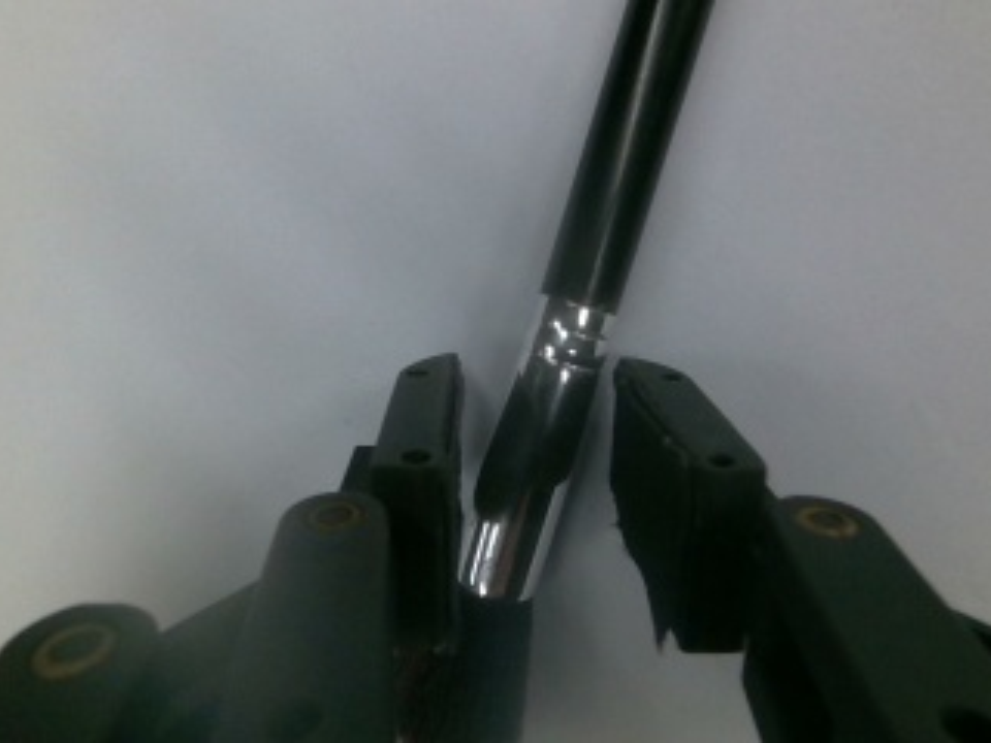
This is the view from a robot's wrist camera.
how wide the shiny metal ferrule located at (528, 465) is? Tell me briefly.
1.1cm, roughly.
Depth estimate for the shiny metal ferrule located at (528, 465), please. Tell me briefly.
That's 8.8cm.
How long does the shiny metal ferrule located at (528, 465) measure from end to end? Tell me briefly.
3.9cm or so.
